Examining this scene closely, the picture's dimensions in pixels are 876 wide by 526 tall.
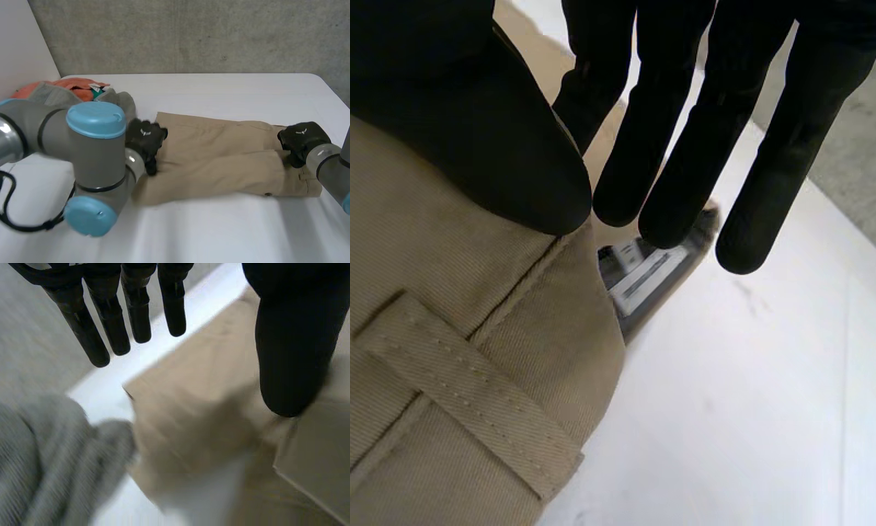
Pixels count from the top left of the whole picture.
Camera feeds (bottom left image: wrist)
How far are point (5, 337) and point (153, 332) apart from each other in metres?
0.360

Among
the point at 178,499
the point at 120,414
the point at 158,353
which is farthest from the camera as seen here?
the point at 158,353

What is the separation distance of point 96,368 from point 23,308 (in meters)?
0.225

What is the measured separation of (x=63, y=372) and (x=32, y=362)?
0.251ft

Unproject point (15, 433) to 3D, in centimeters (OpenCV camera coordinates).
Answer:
(-16.2, 3.8, 21.5)

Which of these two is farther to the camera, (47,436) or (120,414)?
(120,414)

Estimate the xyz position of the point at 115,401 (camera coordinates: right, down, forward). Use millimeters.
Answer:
(-106, 9, 381)

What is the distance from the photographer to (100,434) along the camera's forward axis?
250mm

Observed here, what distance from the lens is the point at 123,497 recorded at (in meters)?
0.210

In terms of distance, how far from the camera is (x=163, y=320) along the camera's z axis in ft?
2.080

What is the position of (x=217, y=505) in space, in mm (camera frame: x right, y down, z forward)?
(31, 81, 159)

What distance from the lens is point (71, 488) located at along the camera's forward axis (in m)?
0.208

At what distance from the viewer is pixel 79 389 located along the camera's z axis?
569 mm

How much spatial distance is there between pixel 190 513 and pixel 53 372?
57.2 centimetres

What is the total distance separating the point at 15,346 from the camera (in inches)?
20.92

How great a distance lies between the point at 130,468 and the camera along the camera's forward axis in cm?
22.9

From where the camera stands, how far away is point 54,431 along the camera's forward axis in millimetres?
243

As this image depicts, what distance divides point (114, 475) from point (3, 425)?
0.119 m

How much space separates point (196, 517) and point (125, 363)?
418 millimetres

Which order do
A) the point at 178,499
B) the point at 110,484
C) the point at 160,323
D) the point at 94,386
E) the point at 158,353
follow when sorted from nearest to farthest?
1. the point at 178,499
2. the point at 110,484
3. the point at 158,353
4. the point at 94,386
5. the point at 160,323

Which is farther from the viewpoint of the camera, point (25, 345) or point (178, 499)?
point (25, 345)

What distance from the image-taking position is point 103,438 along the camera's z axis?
9.63 inches

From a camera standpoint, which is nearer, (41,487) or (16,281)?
(41,487)
